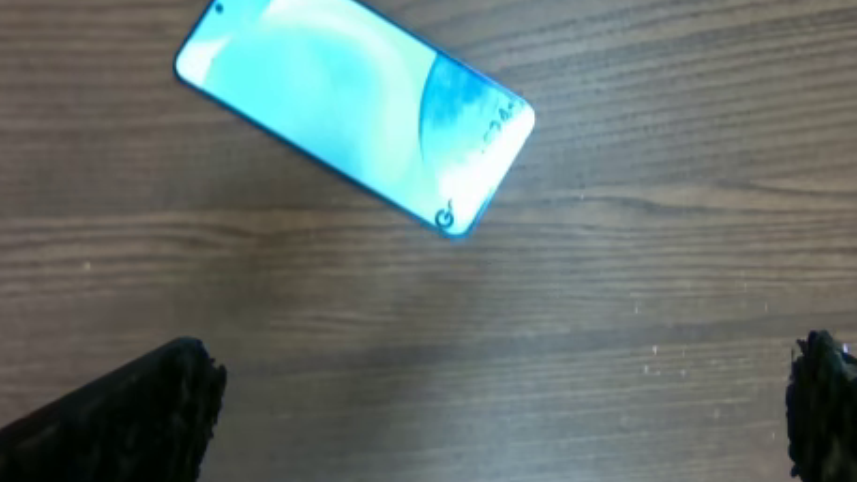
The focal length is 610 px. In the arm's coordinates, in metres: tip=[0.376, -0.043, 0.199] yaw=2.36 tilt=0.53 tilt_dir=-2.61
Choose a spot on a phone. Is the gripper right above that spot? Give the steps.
Phone: pixel (304, 60)
Going straight down, the gripper lands at: (445, 248)
Error right in the picture ≈ -0.067 m
Error up in the picture ≈ 0.087 m
Picture right, in the arm's axes = (cos(yaw), sin(yaw)) = (cos(2.36), sin(2.36)) = (-0.710, 0.704)
Picture up, in the arm's axes = (-sin(yaw), cos(yaw)) = (-0.704, -0.710)
Move = error right · picture right + error up · picture up = -0.067 · (-0.710, 0.704) + 0.087 · (-0.704, -0.710) = (-0.014, -0.109) m
Target = tip + move = (0.376, -0.043) + (-0.014, -0.109) = (0.362, -0.152) m
Distance to move = √((-0.014)² + (-0.109)²) = 0.110 m
Lined up (within 0.02 m)? 0.110 ≥ 0.02, so no
